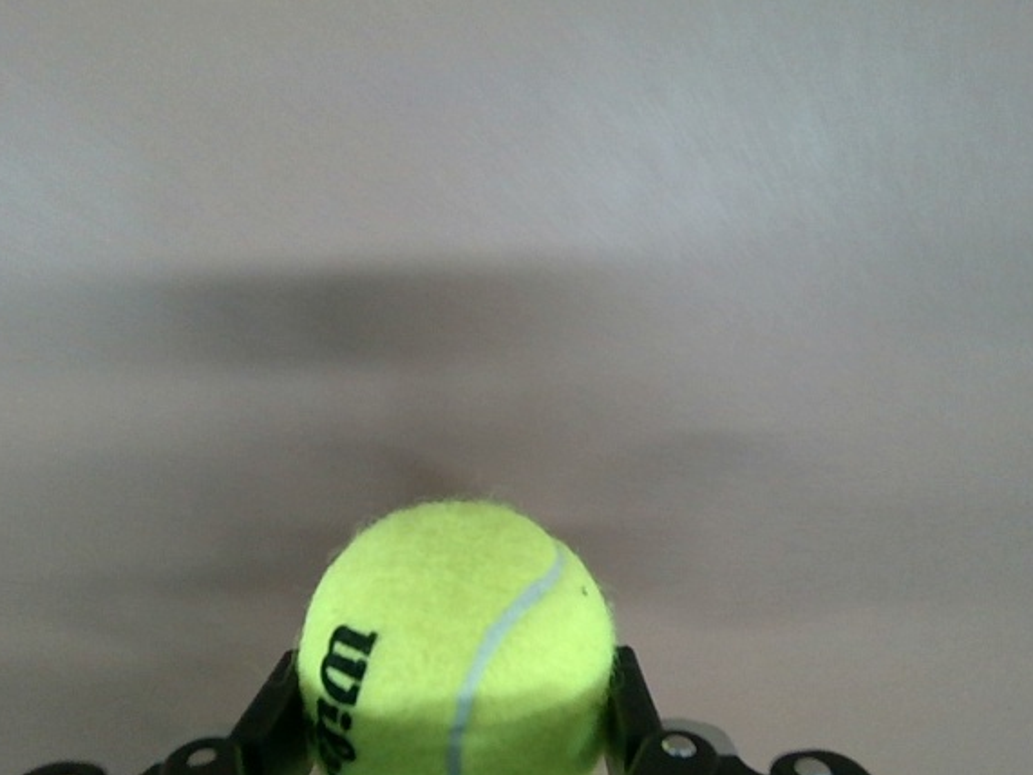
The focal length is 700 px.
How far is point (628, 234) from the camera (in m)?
0.209
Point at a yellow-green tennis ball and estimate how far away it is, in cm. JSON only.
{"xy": [454, 660], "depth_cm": 11.6}
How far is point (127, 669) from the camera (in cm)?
25.4
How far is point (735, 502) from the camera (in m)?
0.228
